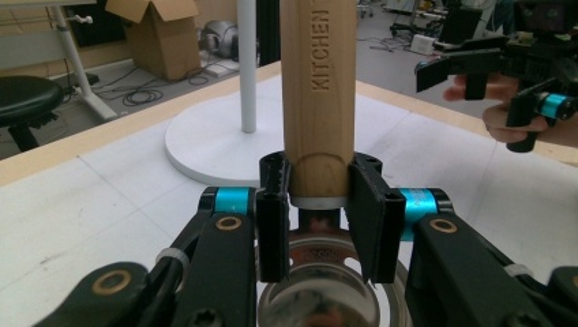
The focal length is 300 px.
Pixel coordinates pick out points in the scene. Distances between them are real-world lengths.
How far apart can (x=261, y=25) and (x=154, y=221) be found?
1241mm

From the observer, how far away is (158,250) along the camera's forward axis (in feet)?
0.811

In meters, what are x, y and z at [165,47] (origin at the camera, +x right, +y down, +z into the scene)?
(-0.807, -0.761, 1.922)

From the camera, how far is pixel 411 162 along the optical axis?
0.367 metres

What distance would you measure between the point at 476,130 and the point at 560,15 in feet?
0.798

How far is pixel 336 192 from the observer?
89 millimetres

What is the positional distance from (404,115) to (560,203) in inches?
8.78

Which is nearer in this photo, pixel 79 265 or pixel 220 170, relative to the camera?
pixel 79 265

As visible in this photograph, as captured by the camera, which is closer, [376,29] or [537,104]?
[537,104]

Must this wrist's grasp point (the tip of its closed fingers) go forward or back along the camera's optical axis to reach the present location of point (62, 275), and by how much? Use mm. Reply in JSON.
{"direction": "forward", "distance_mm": 110}

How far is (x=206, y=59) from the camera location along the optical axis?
2336 millimetres

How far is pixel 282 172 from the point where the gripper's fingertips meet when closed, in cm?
3.3

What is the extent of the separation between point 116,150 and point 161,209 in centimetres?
12.6

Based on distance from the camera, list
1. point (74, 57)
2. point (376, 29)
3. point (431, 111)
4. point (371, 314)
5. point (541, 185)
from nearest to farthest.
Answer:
point (371, 314) → point (541, 185) → point (431, 111) → point (74, 57) → point (376, 29)

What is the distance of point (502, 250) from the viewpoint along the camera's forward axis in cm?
26.6

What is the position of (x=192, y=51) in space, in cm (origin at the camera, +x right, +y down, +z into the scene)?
(-68.0, -79.5, 208.4)

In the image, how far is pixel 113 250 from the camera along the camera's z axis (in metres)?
0.244

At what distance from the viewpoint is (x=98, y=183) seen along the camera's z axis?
0.307 meters

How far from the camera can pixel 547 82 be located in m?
0.208

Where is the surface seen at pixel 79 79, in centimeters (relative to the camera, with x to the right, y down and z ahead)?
(-114.7, -45.9, 160.7)

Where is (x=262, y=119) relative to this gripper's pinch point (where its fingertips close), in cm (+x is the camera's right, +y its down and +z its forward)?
(-4.6, -6.9, 29.5)

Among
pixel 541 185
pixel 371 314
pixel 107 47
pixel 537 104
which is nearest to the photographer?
pixel 371 314

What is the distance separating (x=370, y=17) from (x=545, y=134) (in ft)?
15.003

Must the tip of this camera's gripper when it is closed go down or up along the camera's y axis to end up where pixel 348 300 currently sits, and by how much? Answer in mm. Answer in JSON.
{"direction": "down", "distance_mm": 31}

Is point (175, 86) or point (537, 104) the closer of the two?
point (537, 104)

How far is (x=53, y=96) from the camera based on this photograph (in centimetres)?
91.7

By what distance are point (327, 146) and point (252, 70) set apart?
0.901 ft
